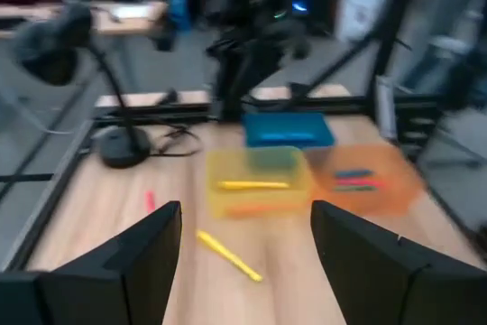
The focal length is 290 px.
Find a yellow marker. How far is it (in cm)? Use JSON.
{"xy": [203, 235], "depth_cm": 49.6}
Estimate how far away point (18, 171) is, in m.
2.009
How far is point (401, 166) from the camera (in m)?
0.545
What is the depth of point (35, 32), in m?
0.521
